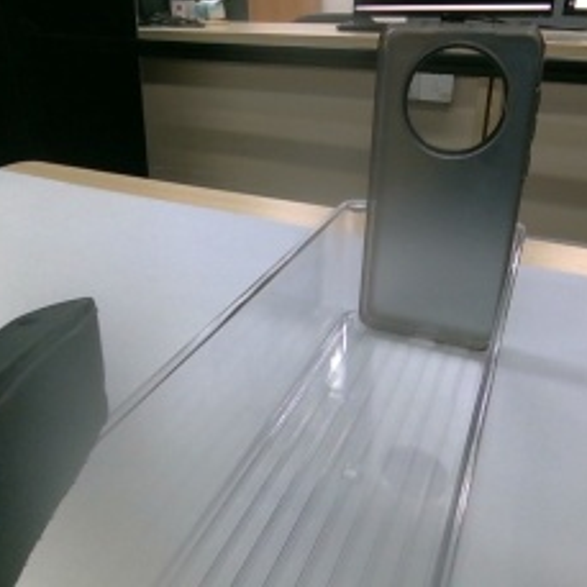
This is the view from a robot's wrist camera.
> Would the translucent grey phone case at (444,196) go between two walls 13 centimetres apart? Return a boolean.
True
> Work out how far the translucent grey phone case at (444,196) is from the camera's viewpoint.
Its depth is about 29.1 centimetres.
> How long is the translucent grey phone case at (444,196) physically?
I'd guess 16.5 centimetres.
